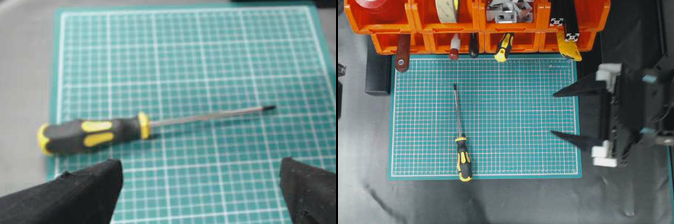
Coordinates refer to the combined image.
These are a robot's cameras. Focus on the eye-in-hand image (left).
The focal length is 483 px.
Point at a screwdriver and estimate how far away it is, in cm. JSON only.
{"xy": [117, 129], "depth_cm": 41.8}
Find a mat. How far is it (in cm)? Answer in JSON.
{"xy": [203, 222], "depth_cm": 41.1}
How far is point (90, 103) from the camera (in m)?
0.460
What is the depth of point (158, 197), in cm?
42.0
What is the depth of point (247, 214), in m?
0.416
